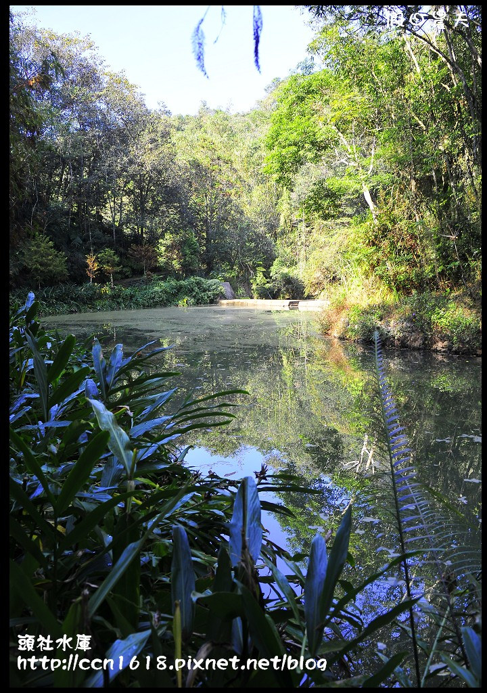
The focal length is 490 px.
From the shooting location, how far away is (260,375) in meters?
5.15

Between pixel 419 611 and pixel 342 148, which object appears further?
pixel 342 148

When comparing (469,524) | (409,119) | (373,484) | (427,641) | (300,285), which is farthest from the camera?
(300,285)

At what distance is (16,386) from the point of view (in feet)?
5.75

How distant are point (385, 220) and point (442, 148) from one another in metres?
1.56

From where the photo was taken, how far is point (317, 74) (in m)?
9.51

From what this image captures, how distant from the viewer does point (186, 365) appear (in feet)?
18.4

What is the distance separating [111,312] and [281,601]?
14.0 metres

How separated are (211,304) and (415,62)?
12.0m

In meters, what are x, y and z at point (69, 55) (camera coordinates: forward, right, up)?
(14.47, -5.17, 8.63)

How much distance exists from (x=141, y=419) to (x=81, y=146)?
51.4ft

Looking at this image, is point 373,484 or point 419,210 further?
point 419,210

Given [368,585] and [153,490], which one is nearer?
[153,490]

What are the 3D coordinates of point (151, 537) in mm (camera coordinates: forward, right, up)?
(935, -177, -367)

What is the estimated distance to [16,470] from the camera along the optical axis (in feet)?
3.34

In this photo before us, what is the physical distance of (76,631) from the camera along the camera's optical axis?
1.63 ft

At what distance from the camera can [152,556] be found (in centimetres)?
91

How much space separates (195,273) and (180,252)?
1.16 meters

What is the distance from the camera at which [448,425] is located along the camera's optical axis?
3.28 m

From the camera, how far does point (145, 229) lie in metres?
18.3

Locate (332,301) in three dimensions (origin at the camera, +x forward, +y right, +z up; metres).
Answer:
(8.91, 1.63, 0.82)

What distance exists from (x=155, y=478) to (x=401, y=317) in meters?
6.01

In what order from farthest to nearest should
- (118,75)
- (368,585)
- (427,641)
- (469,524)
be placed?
(118,75) → (368,585) → (427,641) → (469,524)
